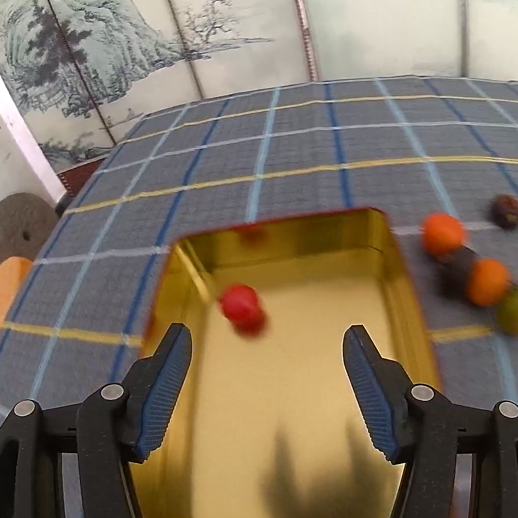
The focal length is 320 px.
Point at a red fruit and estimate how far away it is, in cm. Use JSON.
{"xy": [243, 309], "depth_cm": 22.8}
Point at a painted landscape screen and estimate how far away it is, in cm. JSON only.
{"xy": [212, 2], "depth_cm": 80.0}
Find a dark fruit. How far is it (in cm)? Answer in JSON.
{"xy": [457, 270], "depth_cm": 19.8}
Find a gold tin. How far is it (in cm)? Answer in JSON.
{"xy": [407, 291], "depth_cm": 18.8}
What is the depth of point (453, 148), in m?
0.347
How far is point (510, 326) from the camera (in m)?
0.172
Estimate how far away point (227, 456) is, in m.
0.177
